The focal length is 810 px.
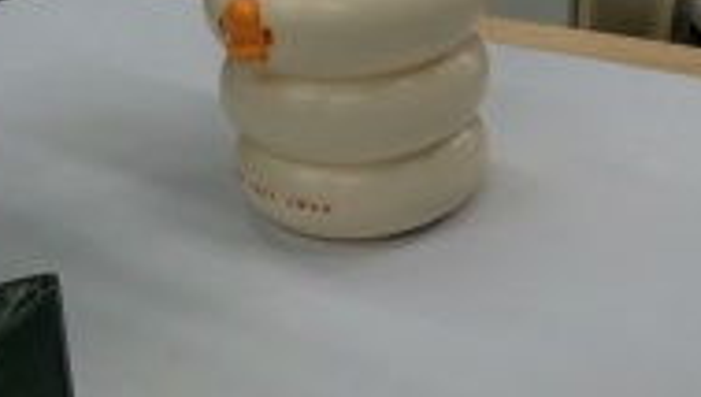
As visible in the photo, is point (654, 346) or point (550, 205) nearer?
point (654, 346)

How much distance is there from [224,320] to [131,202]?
100 mm

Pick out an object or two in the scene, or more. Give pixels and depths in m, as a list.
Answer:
- cup (354, 102): 0.277 m

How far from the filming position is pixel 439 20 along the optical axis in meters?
0.272

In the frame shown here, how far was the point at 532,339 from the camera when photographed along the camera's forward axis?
10.02 inches

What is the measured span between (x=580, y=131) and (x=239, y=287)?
7.13 inches

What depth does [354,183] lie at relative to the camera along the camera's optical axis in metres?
0.291

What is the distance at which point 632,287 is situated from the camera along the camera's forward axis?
273 millimetres

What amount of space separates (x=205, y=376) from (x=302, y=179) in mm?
81

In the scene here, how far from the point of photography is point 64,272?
0.308 m

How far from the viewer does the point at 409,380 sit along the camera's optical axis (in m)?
0.243

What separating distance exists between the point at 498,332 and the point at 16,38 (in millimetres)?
427

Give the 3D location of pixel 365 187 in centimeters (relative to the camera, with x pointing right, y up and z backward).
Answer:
(0.6, 0.4, -29.2)

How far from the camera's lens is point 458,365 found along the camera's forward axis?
0.246m

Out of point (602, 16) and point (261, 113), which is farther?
point (602, 16)

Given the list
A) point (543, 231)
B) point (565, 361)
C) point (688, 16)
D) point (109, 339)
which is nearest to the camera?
point (565, 361)

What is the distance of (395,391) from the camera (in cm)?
23.9

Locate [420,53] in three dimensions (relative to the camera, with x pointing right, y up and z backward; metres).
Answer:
(0.024, 0.048, -0.274)
